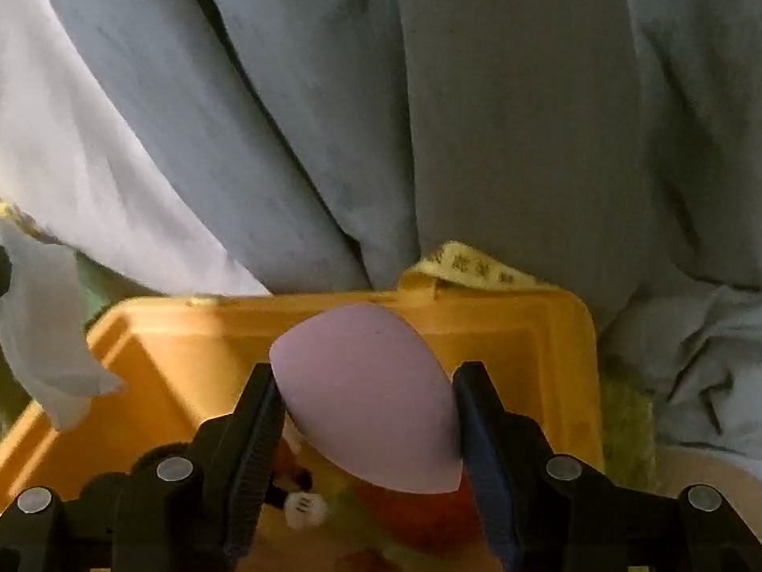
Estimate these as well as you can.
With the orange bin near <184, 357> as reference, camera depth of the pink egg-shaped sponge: closer.
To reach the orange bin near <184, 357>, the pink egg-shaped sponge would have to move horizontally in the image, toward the left.
